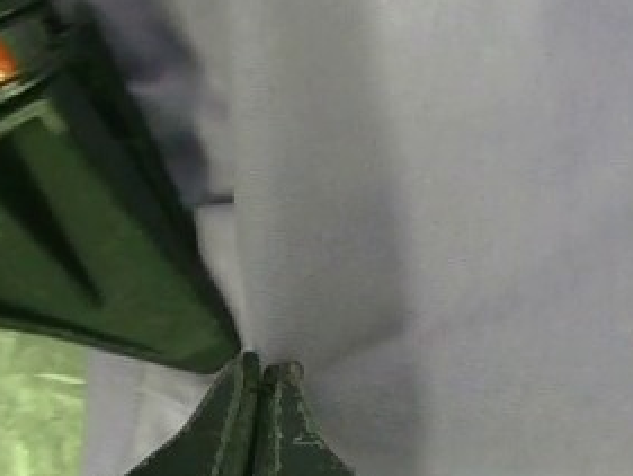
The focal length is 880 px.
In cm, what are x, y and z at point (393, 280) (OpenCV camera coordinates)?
(1.7, 1.0, 19.6)

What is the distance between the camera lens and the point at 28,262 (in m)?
0.187

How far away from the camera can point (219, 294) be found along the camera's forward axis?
8.05 inches

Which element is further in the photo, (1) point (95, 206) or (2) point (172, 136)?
(2) point (172, 136)

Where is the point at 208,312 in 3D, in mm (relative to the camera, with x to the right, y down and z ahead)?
(-24, 17, 197)

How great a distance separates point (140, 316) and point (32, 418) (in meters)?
0.068

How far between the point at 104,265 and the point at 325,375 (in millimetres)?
55

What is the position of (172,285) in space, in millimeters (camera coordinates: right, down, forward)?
(-32, 10, 193)

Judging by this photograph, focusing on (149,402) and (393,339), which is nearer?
(393,339)

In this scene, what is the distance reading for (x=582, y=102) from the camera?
18.6 centimetres

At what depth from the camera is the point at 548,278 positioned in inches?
7.54

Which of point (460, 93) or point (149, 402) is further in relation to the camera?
point (149, 402)

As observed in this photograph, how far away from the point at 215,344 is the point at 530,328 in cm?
7.1

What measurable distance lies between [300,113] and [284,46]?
15mm

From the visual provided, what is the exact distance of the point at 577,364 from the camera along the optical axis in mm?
193

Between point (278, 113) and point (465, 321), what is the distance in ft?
0.200

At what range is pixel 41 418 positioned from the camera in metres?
0.240

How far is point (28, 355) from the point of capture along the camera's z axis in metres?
0.240

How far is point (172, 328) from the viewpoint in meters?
0.198

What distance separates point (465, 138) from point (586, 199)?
0.094 ft

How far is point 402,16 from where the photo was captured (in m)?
0.189
